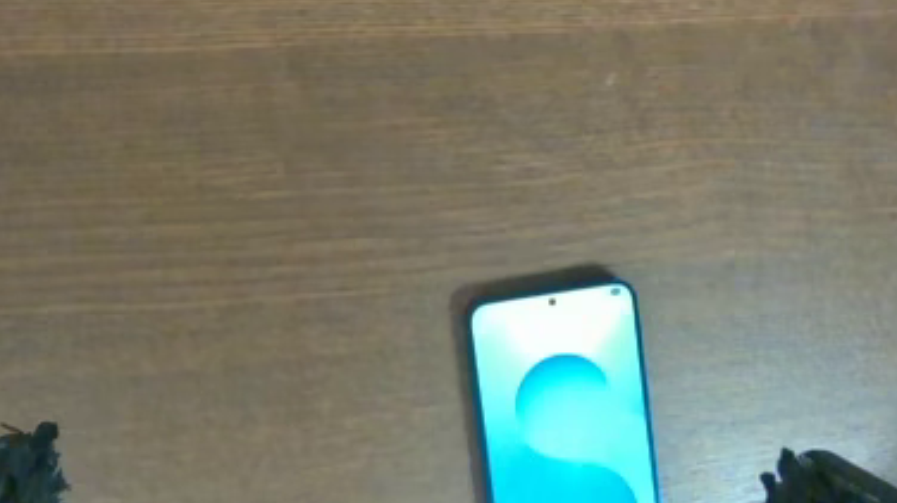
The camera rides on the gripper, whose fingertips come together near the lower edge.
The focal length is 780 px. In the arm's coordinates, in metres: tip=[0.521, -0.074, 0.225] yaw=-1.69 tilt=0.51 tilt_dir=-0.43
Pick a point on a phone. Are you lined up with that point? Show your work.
Phone: at (559, 375)
Where the gripper would land: (332, 306)
Error right in the picture ≈ 0.096 m
Error up in the picture ≈ -0.029 m
Picture right, in the arm's axes = (cos(yaw), sin(yaw)) = (cos(-1.69), sin(-1.69)) = (-0.119, -0.993)
Picture up, in the arm's axes = (-sin(yaw), cos(yaw)) = (0.993, -0.119)
Move = error right × picture right + error up × picture up = 0.096 × (-0.119, -0.993) + (-0.029) × (0.993, -0.119) = (-0.040, -0.092) m
Goal = tip + move = (0.521, -0.074) + (-0.040, -0.092) = (0.481, -0.166) m
Length of the move = √((-0.040)² + (-0.092)²) = 0.100 m
Lined up (within 0.02 m)? 0.100 ≥ 0.02, so no
